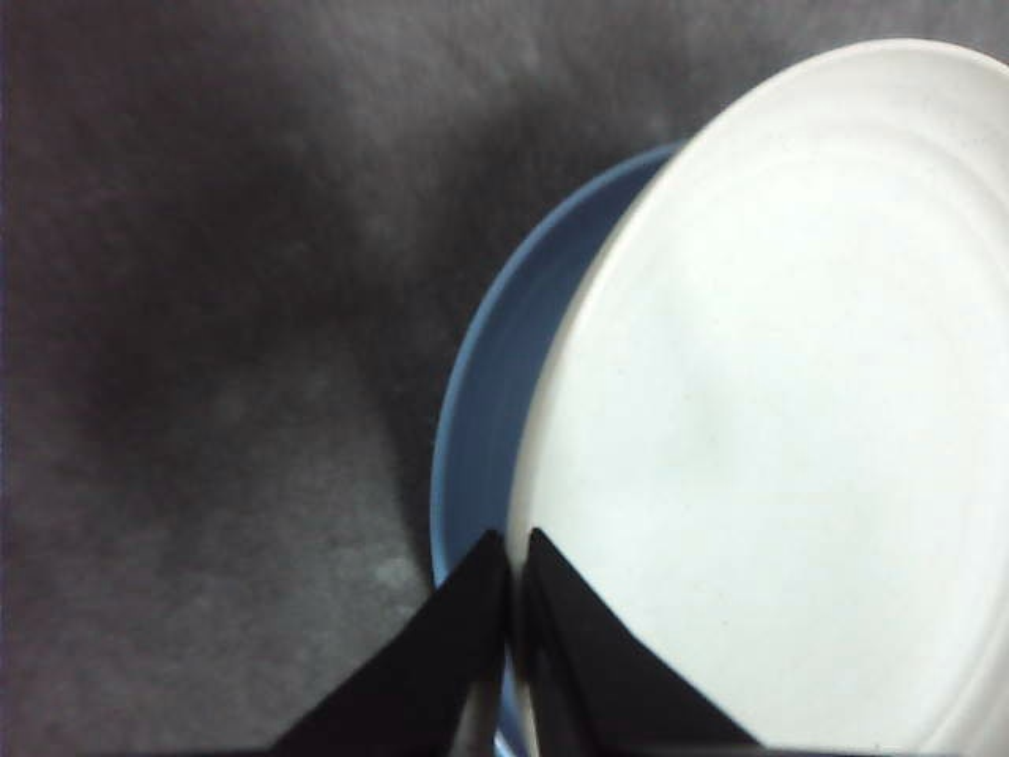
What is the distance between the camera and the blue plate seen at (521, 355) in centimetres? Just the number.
18.3
